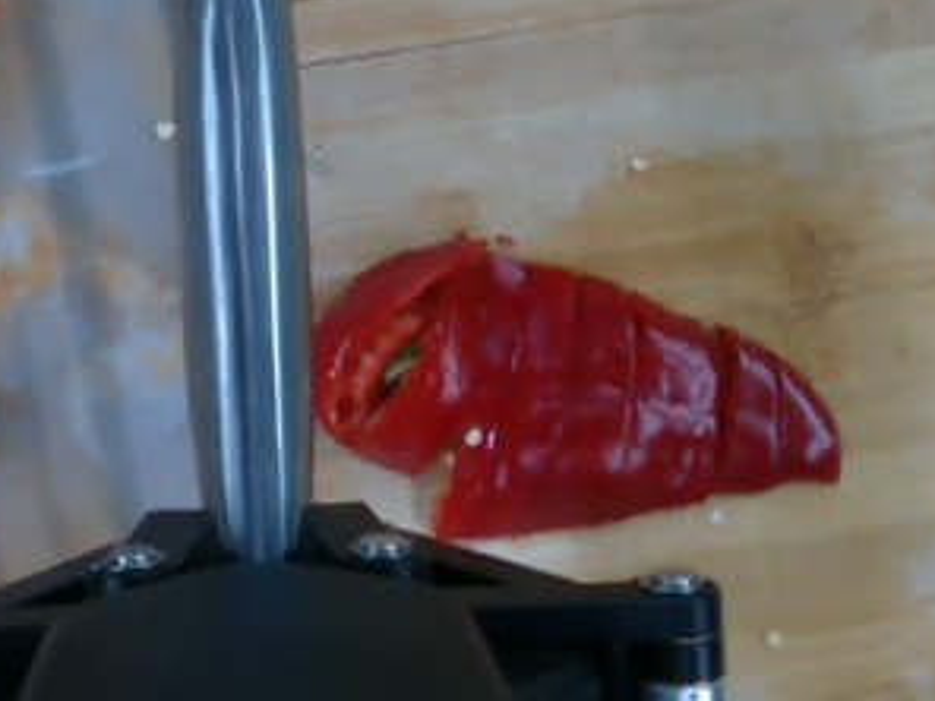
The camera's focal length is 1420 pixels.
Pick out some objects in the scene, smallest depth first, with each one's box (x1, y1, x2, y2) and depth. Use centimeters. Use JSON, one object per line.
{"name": "sliced red pepper", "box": [313, 240, 486, 474], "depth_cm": 35.1}
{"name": "red pepper", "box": [313, 240, 840, 540], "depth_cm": 35.8}
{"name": "sliced red pepper", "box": [433, 256, 575, 537], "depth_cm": 36.0}
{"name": "sliced red pepper", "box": [717, 328, 840, 493], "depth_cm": 36.2}

